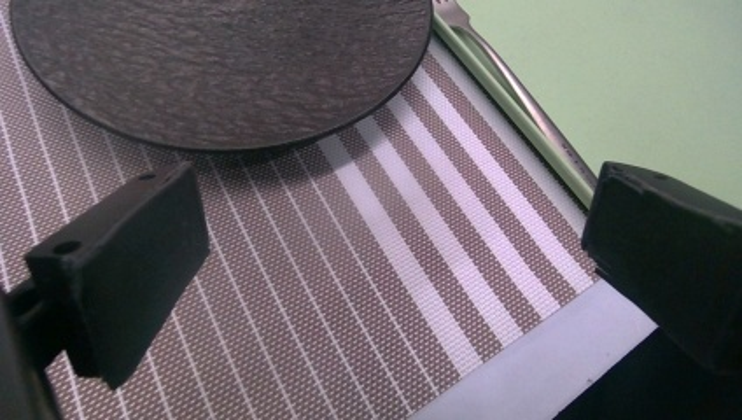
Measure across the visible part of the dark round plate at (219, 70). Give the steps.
Real size ≈ 16.9 cm
Edges: (35, 75), (412, 75)
Apparent size = 412 - 35 = 377 px
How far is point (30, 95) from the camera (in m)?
0.184
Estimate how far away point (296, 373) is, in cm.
14.6
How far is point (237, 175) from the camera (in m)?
0.179
